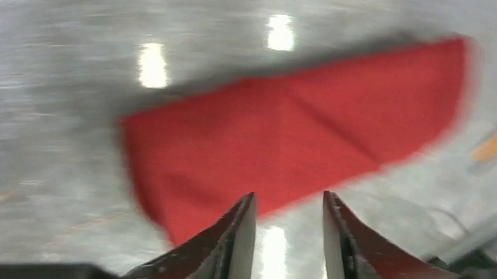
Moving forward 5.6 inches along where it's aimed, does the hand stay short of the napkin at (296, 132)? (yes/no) No
